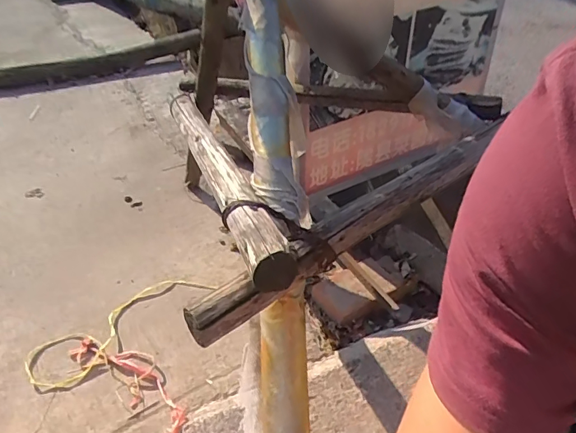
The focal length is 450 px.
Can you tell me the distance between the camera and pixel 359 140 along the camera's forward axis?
116.6 cm

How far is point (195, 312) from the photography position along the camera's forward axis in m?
0.444

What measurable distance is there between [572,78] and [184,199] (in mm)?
1194

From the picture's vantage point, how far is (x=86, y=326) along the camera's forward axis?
94.8 centimetres

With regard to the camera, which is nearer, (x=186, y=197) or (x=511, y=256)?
(x=511, y=256)

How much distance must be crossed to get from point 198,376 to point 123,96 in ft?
4.496

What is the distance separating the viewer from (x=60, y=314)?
98.1 centimetres

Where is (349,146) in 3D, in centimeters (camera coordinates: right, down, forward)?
(16.0, -18.2, 116.0)

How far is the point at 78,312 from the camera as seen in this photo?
0.984 metres

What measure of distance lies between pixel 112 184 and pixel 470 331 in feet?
4.226

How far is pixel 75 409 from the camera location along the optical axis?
2.641ft

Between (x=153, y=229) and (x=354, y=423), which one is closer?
(x=354, y=423)

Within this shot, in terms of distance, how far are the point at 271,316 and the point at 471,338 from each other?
30.6 cm

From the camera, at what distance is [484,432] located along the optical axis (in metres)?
0.240

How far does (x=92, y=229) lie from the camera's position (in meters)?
1.189

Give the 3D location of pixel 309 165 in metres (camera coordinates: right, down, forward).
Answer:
(0.054, -0.129, 1.128)

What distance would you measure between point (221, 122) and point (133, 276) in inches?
23.71

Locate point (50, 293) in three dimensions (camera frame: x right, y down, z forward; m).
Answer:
(-0.536, 0.174, 1.012)

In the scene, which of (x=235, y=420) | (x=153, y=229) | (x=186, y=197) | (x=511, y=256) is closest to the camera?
(x=511, y=256)

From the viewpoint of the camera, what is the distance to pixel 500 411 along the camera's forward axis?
0.770 ft

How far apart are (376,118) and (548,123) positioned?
3.150 feet

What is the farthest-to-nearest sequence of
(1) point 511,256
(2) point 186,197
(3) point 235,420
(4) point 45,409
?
(2) point 186,197 > (4) point 45,409 > (3) point 235,420 > (1) point 511,256

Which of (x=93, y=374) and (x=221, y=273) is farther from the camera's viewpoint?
(x=221, y=273)
